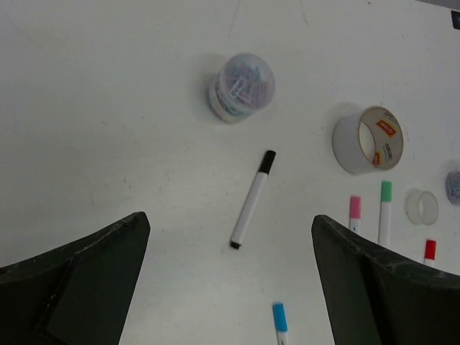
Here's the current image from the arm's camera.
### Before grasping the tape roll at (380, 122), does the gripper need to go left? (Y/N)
N

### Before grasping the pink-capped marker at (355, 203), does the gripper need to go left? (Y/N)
N

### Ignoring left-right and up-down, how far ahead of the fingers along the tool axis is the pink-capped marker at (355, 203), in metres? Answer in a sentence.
Moving straight along its axis, the tool tip reaches the level of the pink-capped marker at (355, 203) after 0.161 metres.

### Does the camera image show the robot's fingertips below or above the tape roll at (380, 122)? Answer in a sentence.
The robot's fingertips appear below the tape roll at (380, 122) in the camera image.

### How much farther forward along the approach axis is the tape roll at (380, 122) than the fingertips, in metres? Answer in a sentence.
The approach depth from the fingertips to the tape roll at (380, 122) is about 0.251 metres.

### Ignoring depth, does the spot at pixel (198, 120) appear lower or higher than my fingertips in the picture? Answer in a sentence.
In the picture, the spot at pixel (198, 120) appears higher than the fingertips.

